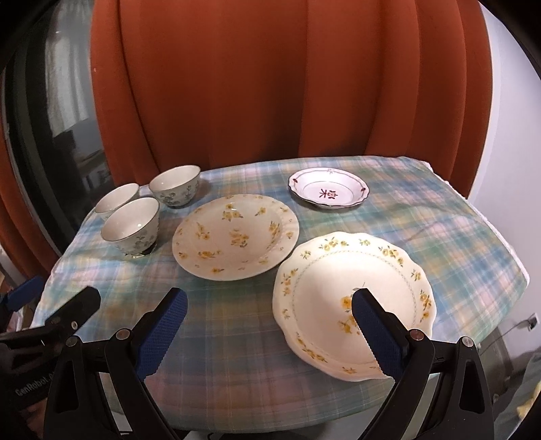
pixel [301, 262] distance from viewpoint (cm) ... 27
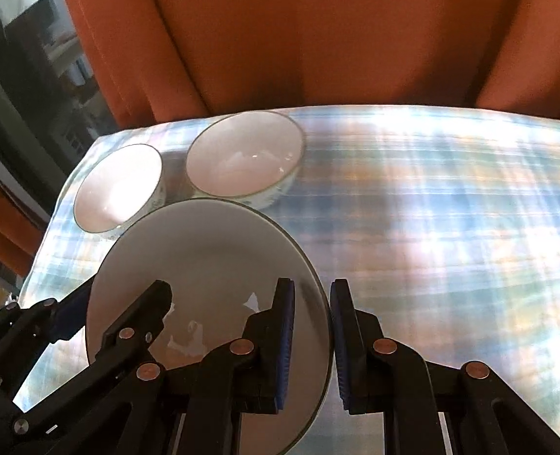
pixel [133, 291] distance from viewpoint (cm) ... 14
